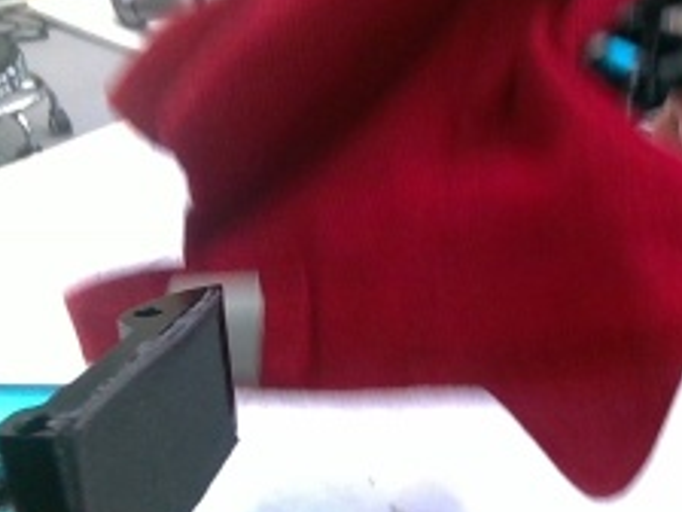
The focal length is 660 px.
is the camera less than 29 in away from the spot at pixel 98,190
(Y/N)
Y
is the camera less than 200 in away from the spot at pixel 101,50
(Y/N)
Y
is the camera less than 2 in away from the spot at pixel 123,495
(Y/N)
N
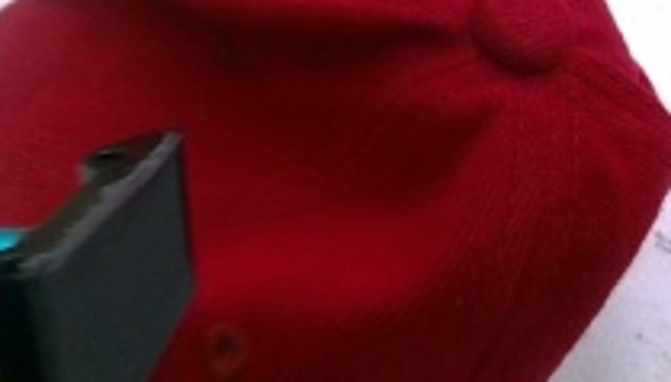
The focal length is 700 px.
is the camera less than 2 in away from the spot at pixel 261,88
(Y/N)
N
is the camera less than 2.2 in away from the spot at pixel 515,97
(Y/N)
N
is the camera less than 2 in away from the spot at pixel 470,126
(Y/N)
N
